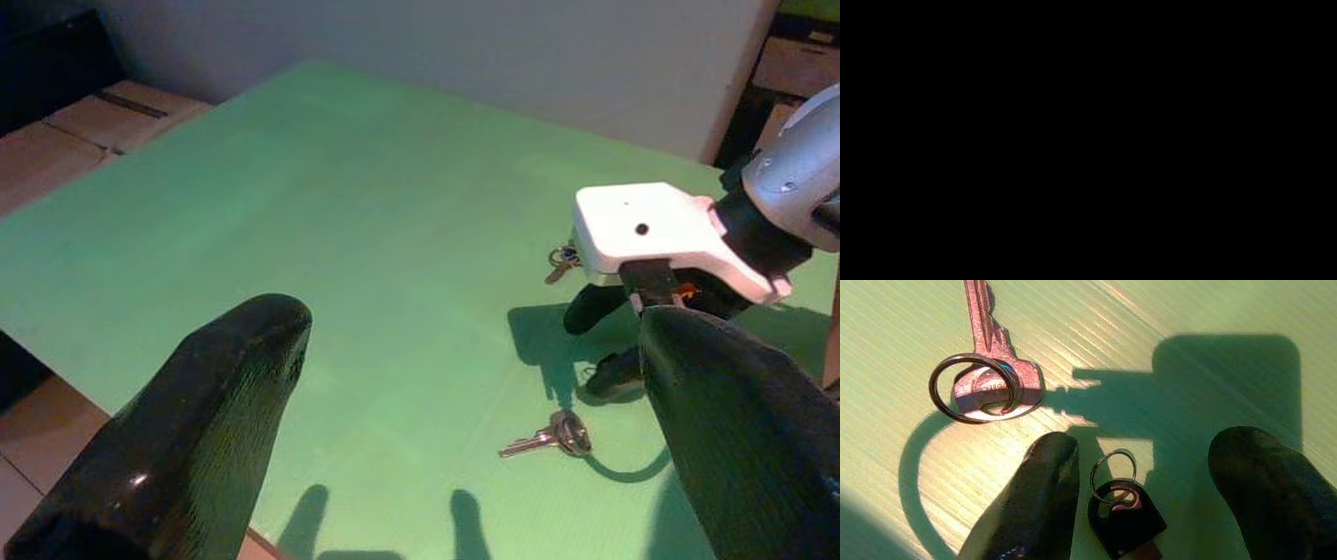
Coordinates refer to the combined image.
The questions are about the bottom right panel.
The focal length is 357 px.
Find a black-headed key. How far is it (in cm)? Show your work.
Pixel: (1127, 520)
Edge pixels: (1113, 559), (1166, 525)
Apparent size = √((1166 - 1113)² + (559 - 525)²) = 63 px
Actual size ≈ 1.9 cm
Depth = focal length · actual size / apparent size = 357 · 1.9 / 63 = 10.8 cm
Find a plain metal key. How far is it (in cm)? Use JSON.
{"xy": [985, 348], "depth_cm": 11.0}
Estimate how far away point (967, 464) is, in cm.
11.4
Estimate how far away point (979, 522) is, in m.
0.066
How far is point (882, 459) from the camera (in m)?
0.114
